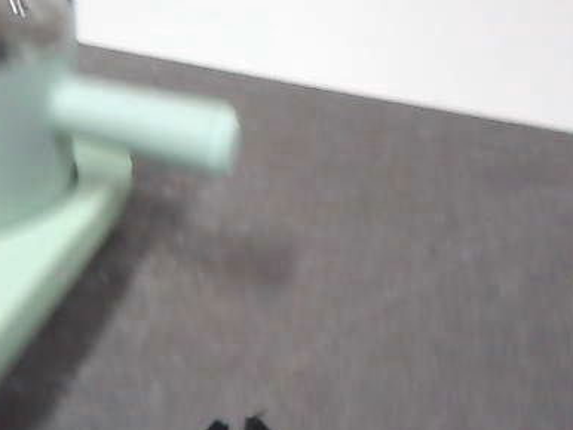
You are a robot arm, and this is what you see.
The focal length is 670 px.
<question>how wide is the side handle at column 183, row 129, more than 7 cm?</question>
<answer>No.</answer>
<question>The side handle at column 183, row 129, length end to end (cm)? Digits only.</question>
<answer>8.5</answer>
